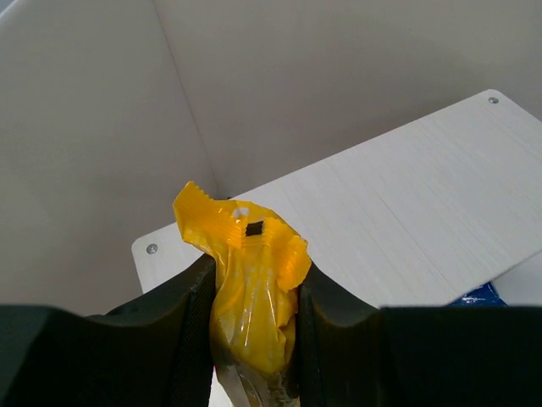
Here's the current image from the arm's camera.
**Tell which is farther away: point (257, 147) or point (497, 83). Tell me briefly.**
I think point (257, 147).

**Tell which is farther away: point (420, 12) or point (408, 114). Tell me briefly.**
I think point (408, 114).

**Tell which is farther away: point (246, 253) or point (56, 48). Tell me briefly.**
I think point (56, 48).

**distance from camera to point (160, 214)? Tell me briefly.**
Around 20.6 in.

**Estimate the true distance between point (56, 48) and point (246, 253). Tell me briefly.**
My estimate is 11.9 in.

